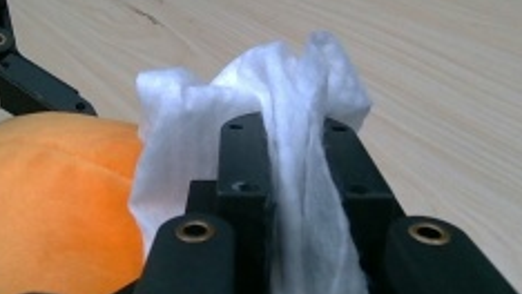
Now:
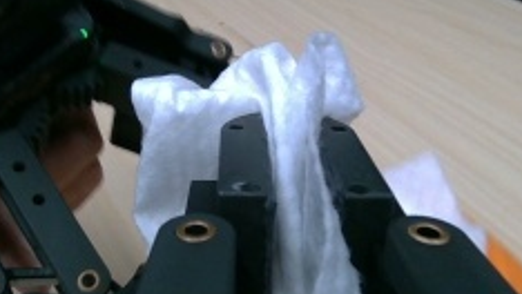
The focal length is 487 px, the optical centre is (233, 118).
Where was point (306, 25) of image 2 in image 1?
out of view
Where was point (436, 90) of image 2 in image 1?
[345, 13]
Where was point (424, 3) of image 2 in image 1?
out of view
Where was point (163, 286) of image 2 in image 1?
on the gripper
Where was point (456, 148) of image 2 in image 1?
[362, 64]
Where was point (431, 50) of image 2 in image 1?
out of view
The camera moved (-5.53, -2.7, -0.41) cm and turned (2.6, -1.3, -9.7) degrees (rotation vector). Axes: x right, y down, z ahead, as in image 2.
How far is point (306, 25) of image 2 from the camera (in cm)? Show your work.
Match in image 1: out of view, so can't triangulate
Depth ≈ 48.7 cm
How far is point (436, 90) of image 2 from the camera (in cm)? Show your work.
Match in image 1: (345, 13)
Lens distortion: small
Corrected for the turn = (345, 13) rotated by (-2.6, 1.3, 9.7) degrees = (370, 56)
Shift in x = 370 - 436 = -66 px
Pixels from centre = 370 - 233 = 137 px
Depth = (focal length · move right - pixels from centre · move ahead) / shift = (487 · (-5.53) - 137 · (-0.41)) / (-66) = (-2693.11 - (-56.17)) / (-66) = -2636.94 / (-66) = 40.0 cm
